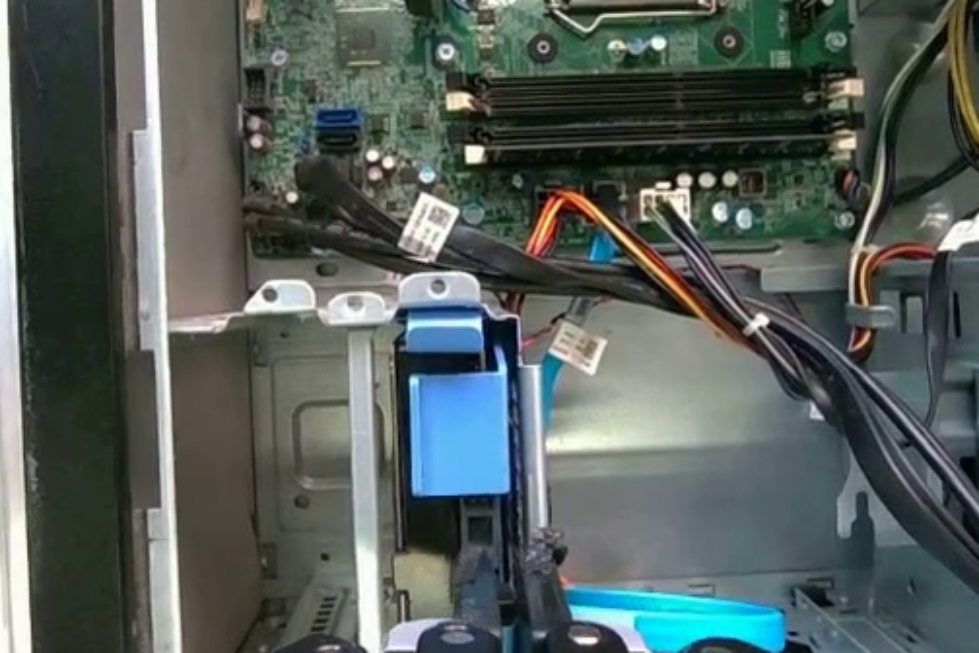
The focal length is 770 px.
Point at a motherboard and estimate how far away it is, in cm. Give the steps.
Location: (507, 6)
Opposite edges: (243, 27), (847, 27)
Apparent size = 847 - 243 = 604 px
Real size: about 24.3 cm
Distance = focal length * real size / apparent size = 770 * 24.3 / 604 = 31.0 cm
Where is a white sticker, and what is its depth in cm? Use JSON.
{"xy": [430, 224], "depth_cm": 23.5}
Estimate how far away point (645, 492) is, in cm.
32.3
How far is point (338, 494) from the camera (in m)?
0.317
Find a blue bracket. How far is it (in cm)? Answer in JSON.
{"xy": [461, 411], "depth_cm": 16.7}
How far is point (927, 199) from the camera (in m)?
0.315
